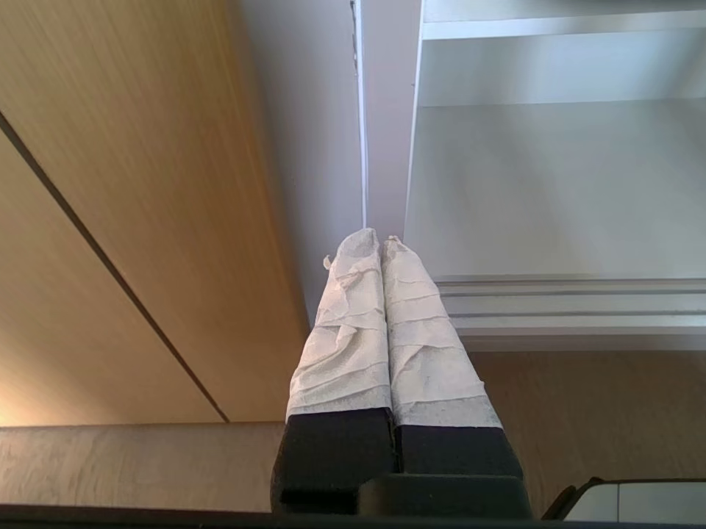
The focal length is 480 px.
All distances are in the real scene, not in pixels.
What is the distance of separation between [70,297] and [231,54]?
0.863 ft

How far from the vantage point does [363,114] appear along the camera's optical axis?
0.421 meters

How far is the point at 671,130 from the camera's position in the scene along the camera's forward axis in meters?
1.024

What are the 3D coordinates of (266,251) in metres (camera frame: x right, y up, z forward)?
(-0.066, 0.010, 0.366)

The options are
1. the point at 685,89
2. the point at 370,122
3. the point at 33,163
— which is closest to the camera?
the point at 33,163

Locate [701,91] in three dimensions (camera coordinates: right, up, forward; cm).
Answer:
(74.5, 37.1, 106.7)

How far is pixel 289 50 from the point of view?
364 millimetres

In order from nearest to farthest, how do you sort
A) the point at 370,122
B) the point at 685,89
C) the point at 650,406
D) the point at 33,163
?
1. the point at 33,163
2. the point at 370,122
3. the point at 650,406
4. the point at 685,89

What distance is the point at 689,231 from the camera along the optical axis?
869 mm

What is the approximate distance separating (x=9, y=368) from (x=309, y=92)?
409 millimetres

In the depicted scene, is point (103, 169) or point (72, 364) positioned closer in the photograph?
point (103, 169)

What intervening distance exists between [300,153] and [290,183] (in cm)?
3.8

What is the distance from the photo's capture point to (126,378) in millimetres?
506

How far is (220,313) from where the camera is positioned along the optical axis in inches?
16.81

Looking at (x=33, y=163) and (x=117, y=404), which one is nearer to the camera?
(x=33, y=163)

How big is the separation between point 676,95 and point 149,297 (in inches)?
46.10

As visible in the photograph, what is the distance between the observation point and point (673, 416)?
753 mm

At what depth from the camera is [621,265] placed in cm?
83.0

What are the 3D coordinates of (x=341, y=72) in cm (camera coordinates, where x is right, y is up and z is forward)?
(-0.9, 15.1, 38.1)

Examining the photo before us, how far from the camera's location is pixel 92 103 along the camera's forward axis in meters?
0.255

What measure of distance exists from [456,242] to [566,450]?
0.368 m

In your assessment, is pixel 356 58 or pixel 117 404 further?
pixel 117 404

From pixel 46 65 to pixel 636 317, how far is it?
32.81 inches
